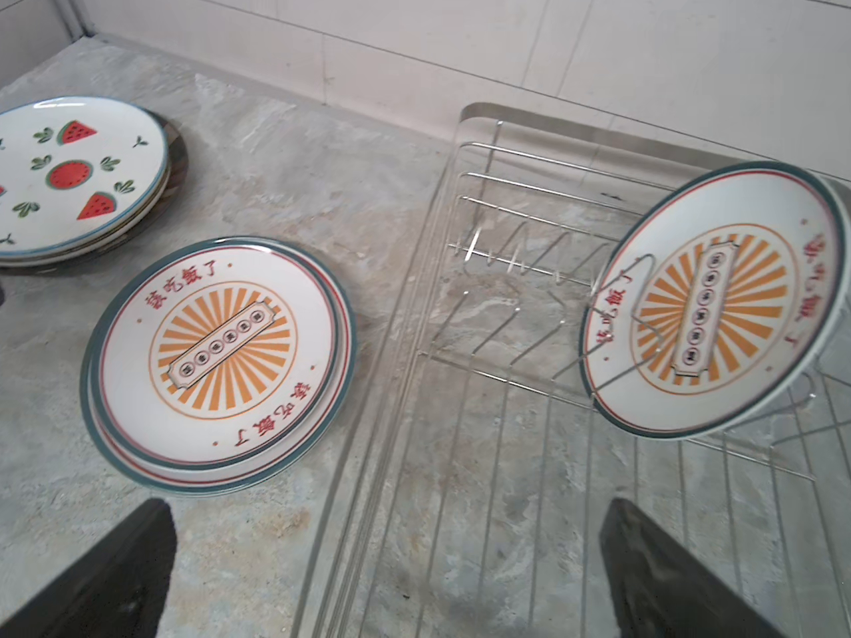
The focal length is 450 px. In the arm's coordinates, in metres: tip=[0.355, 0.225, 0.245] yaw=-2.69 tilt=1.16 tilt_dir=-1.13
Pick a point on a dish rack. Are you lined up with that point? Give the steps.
Dish rack: at (556, 497)
Spot straight below the gripper: (364, 620)
Error right in the image: about 0.133 m
Error up in the image: about 0.064 m
Image right, in the arm's axes = (cos(yaw), sin(yaw)) = (cos(-2.69), sin(-2.69)) = (-0.900, -0.436)
Image up, in the arm's axes = (-sin(yaw), cos(yaw)) = (0.436, -0.900)
Move = error right * image right + error up * image up = 0.133 * (-0.900, -0.436) + 0.064 * (0.436, -0.900) = (-0.092, -0.116) m
New position = tip + move = (0.355, 0.225) + (-0.092, -0.116) = (0.263, 0.109) m
Distance to move = sqrt((-0.092)^2 + (-0.116)^2) = 0.148 m
Lined up (within 0.02 m)? 0.148 >= 0.02, so no
